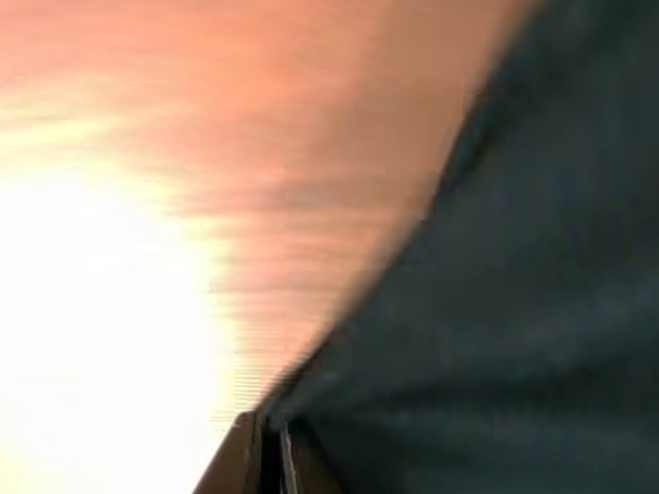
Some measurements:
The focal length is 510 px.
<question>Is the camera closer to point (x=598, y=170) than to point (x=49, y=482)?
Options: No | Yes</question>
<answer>Yes</answer>
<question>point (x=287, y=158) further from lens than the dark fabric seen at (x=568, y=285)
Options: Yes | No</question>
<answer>Yes</answer>
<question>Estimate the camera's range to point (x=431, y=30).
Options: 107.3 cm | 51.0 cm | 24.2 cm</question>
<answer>24.2 cm</answer>
